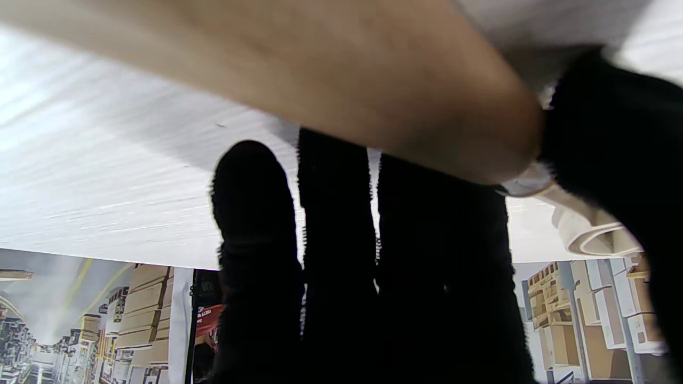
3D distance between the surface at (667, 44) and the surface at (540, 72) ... 2.5 cm
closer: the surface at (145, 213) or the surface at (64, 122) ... The surface at (64, 122)
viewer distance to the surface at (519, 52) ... 6.7 cm
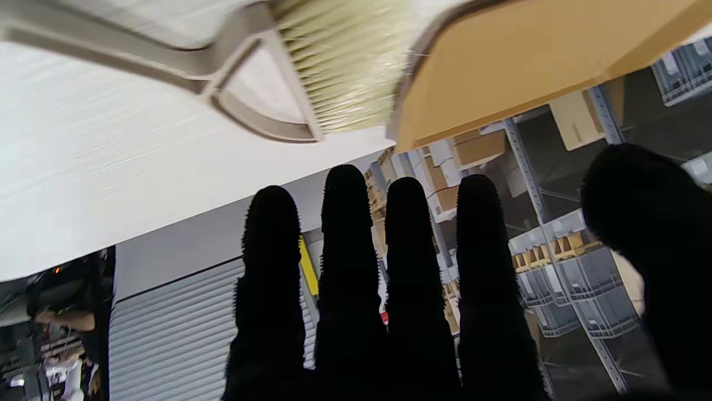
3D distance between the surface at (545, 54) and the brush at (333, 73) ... 21.5 cm
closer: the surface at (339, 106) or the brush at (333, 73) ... The brush at (333, 73)
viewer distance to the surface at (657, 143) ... 62.2 cm
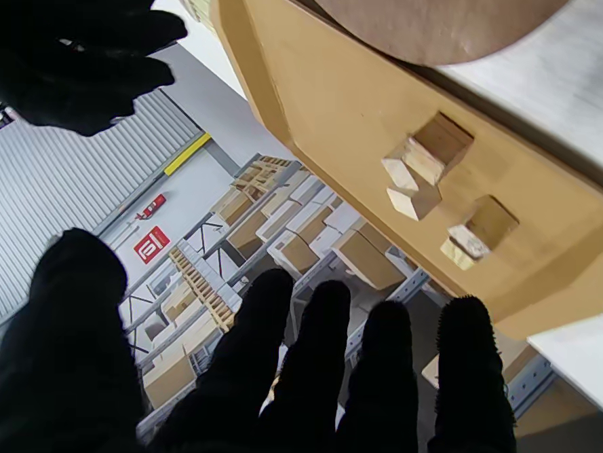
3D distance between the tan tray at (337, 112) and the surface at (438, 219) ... 13.7 cm
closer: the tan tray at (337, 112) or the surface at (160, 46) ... The surface at (160, 46)
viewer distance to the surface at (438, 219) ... 33.9 cm
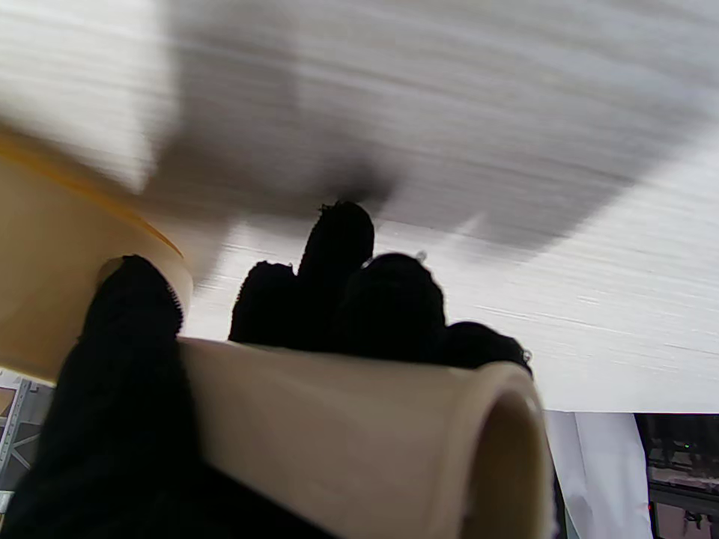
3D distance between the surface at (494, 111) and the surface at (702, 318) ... 14.9 cm
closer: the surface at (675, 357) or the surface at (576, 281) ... The surface at (576, 281)
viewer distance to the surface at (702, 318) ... 16.4 cm
